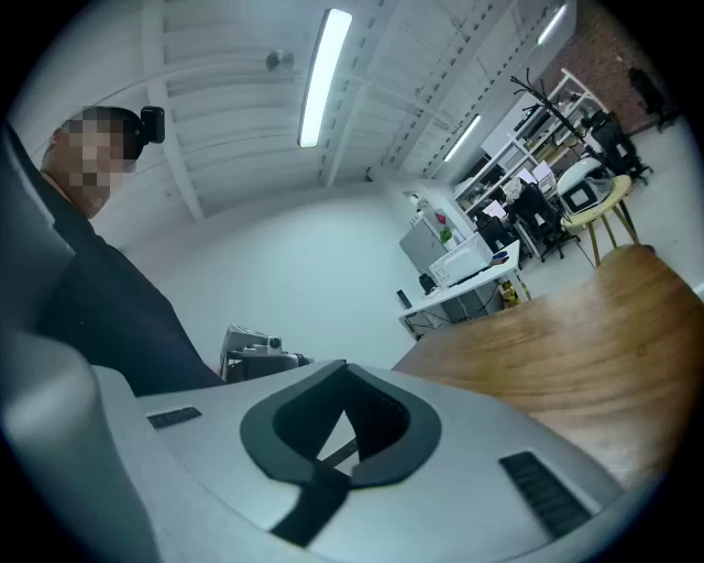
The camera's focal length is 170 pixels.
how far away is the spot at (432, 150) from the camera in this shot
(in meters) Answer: 2.894 meters.
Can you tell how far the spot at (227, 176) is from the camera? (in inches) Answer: 54.7 inches.
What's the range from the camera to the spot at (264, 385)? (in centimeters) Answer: 7.3 centimeters.
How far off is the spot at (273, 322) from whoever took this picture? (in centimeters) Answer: 133.9 centimeters.
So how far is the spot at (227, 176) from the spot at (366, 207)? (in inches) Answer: 71.9 inches.
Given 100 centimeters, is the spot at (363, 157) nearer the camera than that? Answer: No.
